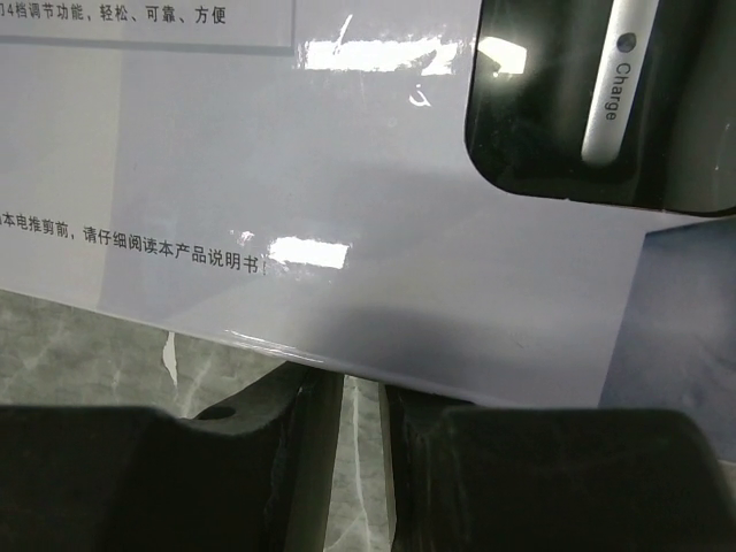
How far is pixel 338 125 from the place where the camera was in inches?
3.49

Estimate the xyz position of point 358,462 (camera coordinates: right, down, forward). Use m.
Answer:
(-0.007, 0.071, 0.170)

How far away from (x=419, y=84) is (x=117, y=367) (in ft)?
0.60

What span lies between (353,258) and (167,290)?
47 mm

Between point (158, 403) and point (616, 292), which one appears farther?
point (158, 403)

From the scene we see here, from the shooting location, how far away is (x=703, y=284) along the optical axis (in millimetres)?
79

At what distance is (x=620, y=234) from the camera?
7.9 centimetres

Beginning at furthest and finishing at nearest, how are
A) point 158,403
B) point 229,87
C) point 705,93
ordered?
point 158,403 → point 229,87 → point 705,93

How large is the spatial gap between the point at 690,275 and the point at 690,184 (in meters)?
0.02

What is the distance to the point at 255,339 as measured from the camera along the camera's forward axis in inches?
4.07

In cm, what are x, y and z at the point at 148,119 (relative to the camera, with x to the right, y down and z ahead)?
(-5.1, -3.4, 9.9)

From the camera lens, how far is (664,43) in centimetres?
7.2

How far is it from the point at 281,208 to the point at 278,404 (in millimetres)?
40

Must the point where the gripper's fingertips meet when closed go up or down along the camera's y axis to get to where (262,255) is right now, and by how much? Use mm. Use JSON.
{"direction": "up", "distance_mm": 22}

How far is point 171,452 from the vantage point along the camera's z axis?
0.04 meters

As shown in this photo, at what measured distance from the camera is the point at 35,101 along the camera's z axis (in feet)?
0.35

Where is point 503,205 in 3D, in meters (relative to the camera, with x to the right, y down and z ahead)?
(0.023, -0.013, 0.083)

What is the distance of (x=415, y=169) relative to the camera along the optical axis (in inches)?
3.39

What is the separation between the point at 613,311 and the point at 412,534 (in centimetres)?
5.3

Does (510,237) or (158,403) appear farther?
(158,403)

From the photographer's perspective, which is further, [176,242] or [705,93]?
[176,242]

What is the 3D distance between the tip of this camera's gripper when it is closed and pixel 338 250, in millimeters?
60

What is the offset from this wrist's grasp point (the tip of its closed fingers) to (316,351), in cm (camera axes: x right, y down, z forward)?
(-0.8, -0.1, -5.0)

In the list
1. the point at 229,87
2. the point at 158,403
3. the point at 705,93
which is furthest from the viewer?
the point at 158,403

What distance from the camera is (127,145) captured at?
0.10m

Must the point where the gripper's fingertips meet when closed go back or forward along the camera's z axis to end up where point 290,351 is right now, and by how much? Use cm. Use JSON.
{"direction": "back", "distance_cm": 4.7}

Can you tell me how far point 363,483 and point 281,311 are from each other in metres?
0.10
